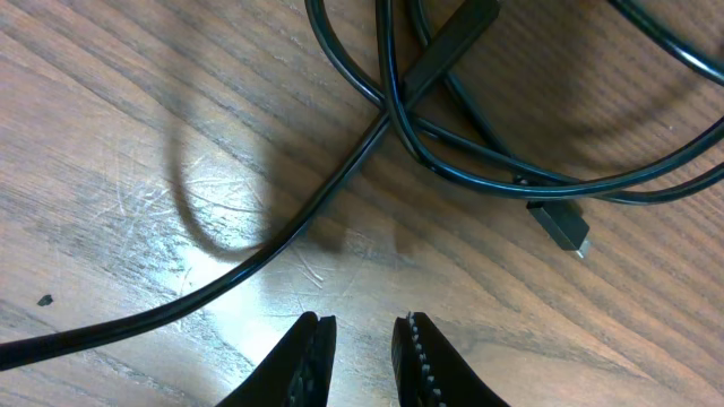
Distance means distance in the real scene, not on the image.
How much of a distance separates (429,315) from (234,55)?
0.337 ft

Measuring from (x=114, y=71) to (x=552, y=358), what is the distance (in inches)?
6.82

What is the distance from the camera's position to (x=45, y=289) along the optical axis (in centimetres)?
11.1

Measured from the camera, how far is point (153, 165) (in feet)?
0.35

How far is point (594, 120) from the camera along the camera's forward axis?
0.12 meters

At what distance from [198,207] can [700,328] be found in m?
0.19

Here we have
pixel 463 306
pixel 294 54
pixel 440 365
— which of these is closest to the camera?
pixel 440 365

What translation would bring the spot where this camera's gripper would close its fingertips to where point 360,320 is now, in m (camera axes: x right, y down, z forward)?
(0.000, 0.006, 0.030)

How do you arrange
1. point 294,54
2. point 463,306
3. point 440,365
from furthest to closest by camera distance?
point 463,306 → point 294,54 → point 440,365

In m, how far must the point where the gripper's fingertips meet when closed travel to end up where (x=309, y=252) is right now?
0.03

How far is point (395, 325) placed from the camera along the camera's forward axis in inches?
4.87

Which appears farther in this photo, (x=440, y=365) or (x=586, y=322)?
(x=586, y=322)

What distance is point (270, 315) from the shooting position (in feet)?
0.40

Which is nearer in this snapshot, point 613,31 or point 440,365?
point 440,365

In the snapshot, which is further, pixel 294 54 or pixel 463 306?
pixel 463 306

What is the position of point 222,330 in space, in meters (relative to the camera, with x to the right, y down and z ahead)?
(-0.047, 0.042, 0.121)

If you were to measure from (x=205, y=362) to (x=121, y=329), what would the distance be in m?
0.03

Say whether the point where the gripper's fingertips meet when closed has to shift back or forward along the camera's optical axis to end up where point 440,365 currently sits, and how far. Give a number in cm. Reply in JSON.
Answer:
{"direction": "back", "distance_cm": 2.9}

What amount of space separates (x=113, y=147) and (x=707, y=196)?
0.19 meters

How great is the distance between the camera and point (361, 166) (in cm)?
11.3

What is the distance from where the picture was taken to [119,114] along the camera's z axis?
102 millimetres

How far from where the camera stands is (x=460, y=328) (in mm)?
130

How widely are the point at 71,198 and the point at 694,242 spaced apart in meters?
0.21

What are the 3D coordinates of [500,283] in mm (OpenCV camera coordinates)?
(47, 28, 128)

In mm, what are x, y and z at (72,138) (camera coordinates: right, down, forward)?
(-82, -18, 102)

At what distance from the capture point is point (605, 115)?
0.12 m

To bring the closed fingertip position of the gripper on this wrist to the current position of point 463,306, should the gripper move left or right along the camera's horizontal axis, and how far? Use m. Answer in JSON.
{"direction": "right", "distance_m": 0.035}
